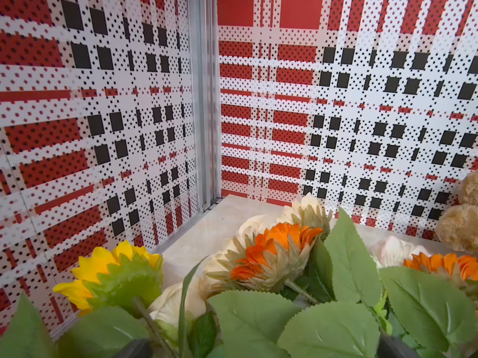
[request] Suppose a caption reads 'the yellow sunflower @ (120, 275) appears on the right side of the orange sunflower @ (274, 259)'. Is the caption in error?
[reply] yes
[request] Relative to the yellow sunflower @ (120, 275), is a rightward gripper move in the camera view a move toward or away from it?
[reply] away from
